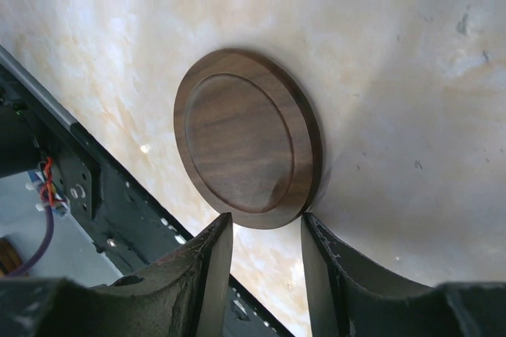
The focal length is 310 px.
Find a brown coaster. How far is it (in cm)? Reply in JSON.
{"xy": [244, 121], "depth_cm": 14.2}
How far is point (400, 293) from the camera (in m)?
0.06
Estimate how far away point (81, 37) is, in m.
0.21
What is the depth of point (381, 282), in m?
0.07
